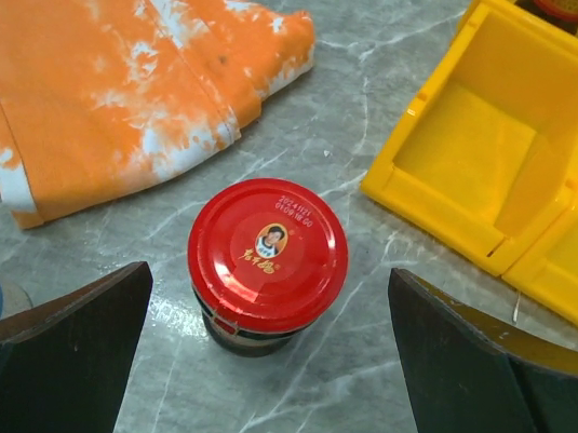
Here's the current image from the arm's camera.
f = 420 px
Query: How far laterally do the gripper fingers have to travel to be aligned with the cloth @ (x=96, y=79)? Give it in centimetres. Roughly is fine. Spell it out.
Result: left by fourteen centimetres
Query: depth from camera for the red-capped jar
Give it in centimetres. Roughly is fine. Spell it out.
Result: seventeen centimetres
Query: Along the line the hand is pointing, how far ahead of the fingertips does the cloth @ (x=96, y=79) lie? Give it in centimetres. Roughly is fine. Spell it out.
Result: twenty centimetres
